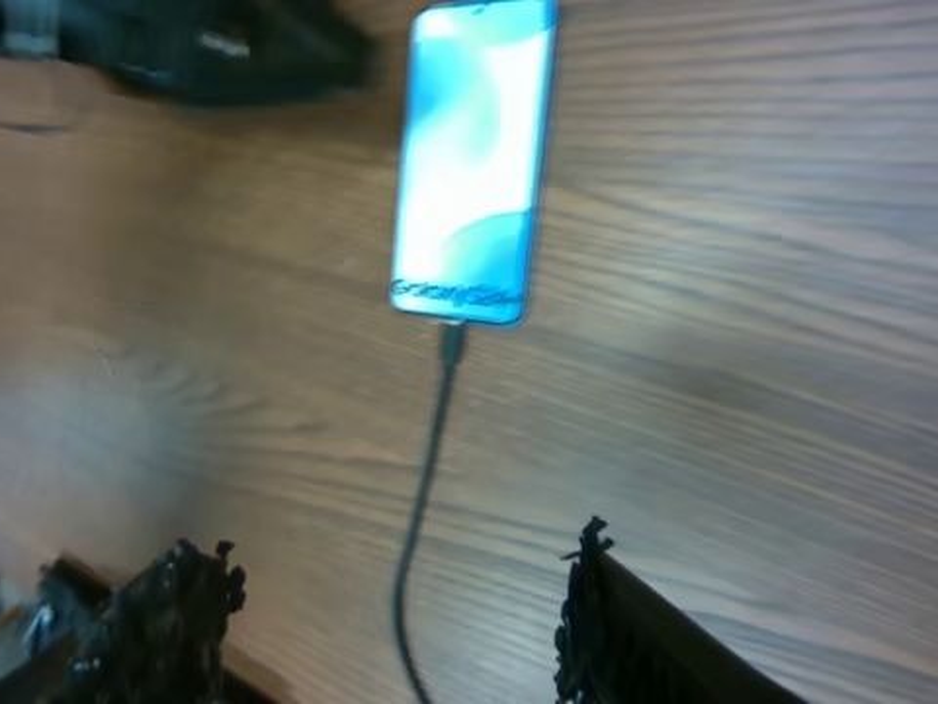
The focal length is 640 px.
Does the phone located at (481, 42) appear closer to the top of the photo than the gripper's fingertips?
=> yes
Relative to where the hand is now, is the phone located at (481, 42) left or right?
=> right
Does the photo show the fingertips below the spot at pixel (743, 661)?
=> no
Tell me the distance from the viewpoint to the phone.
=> 31.3 centimeters
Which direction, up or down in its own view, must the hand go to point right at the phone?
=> up
